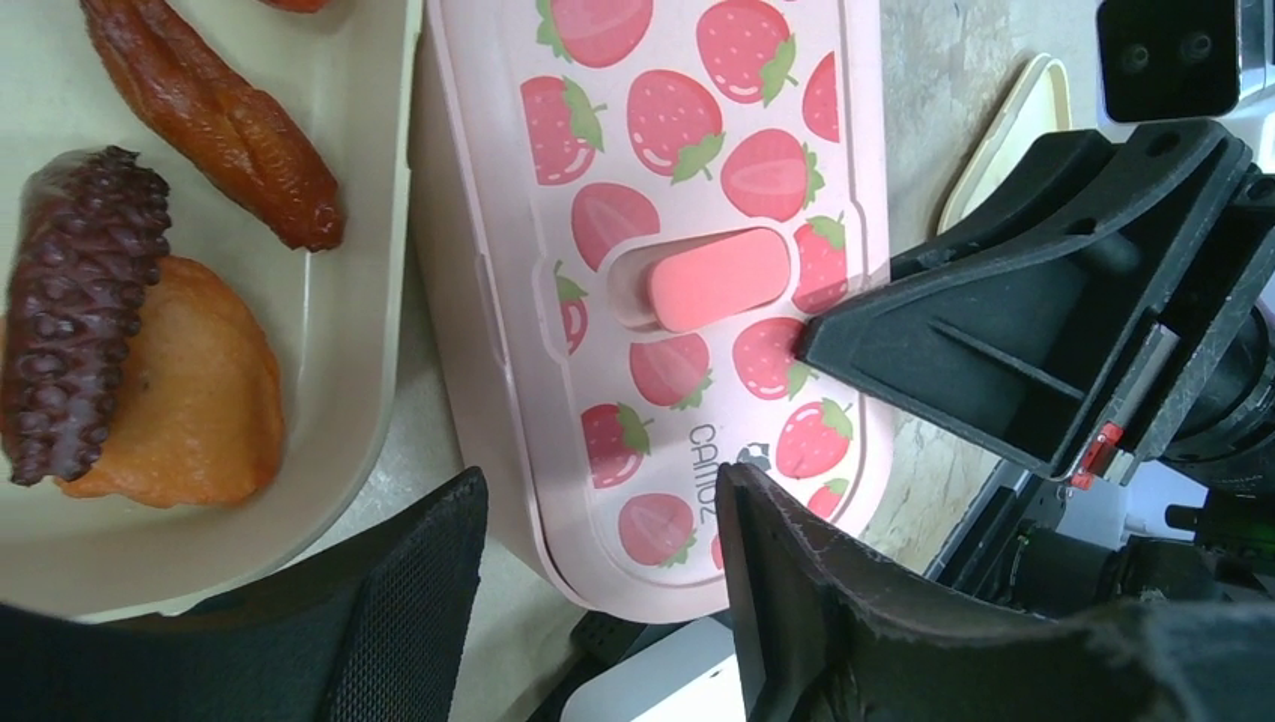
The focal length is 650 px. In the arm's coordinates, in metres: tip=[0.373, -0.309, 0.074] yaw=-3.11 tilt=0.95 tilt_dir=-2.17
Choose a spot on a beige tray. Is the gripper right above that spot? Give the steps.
Beige tray: at (104, 560)
Where the gripper would land: (595, 465)
Gap right in the image: about -0.091 m
Gap up in the image: about -0.008 m
Image right, in the arm's axes = (cos(yaw), sin(yaw)) = (cos(-3.11), sin(-3.11)) = (-1.000, -0.032)
Image up, in the arm's axes = (-sin(yaw), cos(yaw)) = (0.032, -1.000)
Move = gap right * image right + gap up * image up = -0.091 * (-1.000, -0.032) + (-0.008) * (0.032, -1.000) = (0.091, 0.011) m
Goal = tip + move = (0.373, -0.309) + (0.091, 0.011) = (0.464, -0.298) m
Length of the move = sqrt(0.091^2 + 0.011^2) = 0.092 m
Lined up (within 0.02 m)? 0.092 >= 0.02, so no
